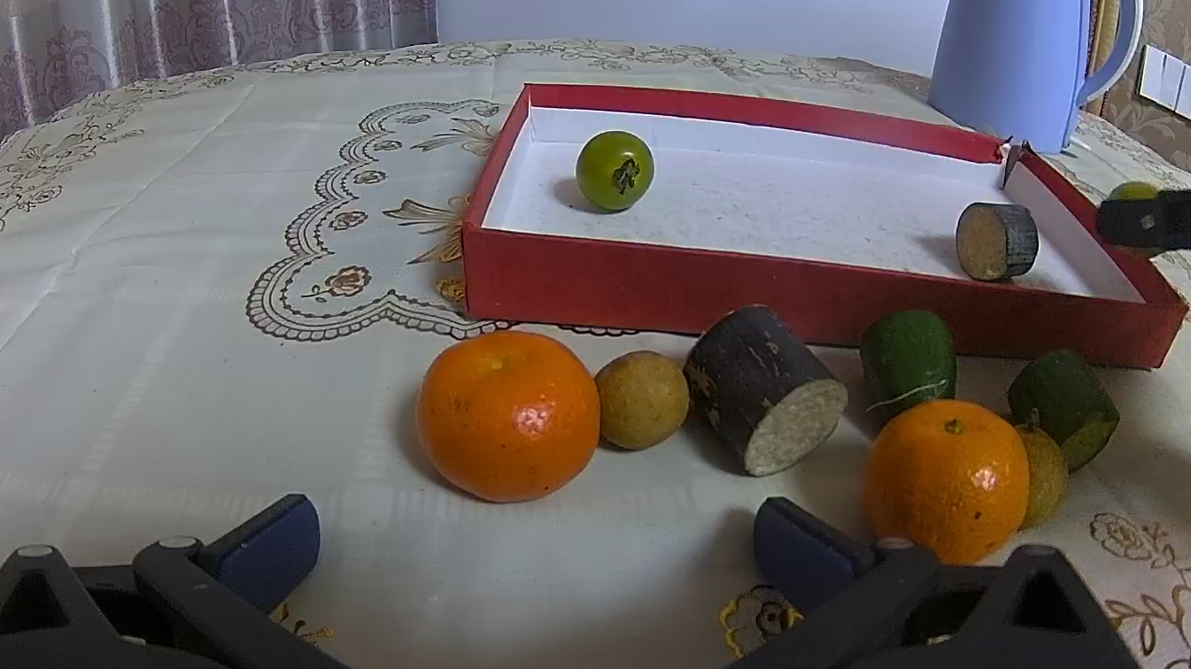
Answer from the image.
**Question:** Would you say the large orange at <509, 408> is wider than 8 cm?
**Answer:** No.

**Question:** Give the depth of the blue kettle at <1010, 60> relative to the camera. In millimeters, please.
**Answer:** 429 mm.

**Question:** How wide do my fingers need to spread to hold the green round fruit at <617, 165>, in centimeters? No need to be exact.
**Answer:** 3 cm.

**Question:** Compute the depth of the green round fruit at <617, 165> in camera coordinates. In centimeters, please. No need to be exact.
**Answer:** 27 cm.

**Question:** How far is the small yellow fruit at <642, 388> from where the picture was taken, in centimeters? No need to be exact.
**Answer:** 17 cm.

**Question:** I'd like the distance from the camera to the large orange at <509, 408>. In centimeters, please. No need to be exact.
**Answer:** 15 cm.

